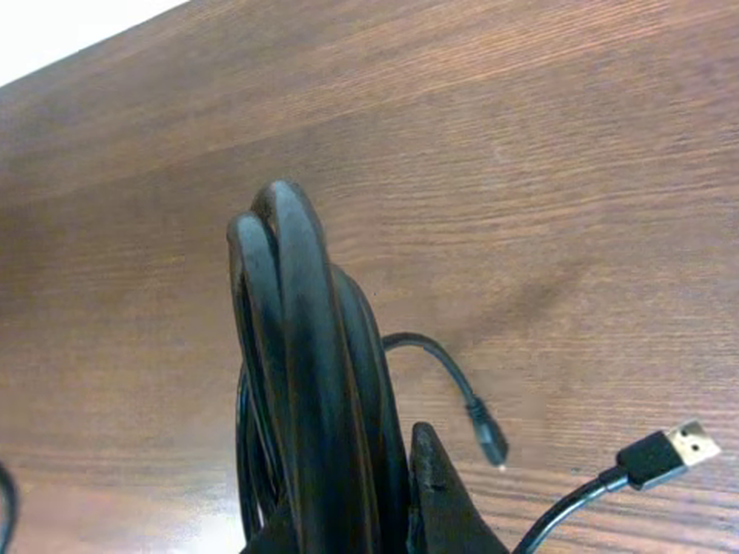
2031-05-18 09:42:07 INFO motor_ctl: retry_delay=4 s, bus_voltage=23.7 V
please estimate depth for pixel (507, 25)
(Unit: centimetres)
Answer: 31.1 cm
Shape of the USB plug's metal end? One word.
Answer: Rectangular
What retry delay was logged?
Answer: The logged retry delay was 4 s.
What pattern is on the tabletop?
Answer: Streaky wood grain
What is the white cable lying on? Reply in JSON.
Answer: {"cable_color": "black", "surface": "brown tabletop", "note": "The cable is black, not white."}
Check: the smaller plug at (493, 447) nearer than 20 cm to camera? Reply YES or NO.
Answer: NO
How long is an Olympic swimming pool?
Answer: 50 metres
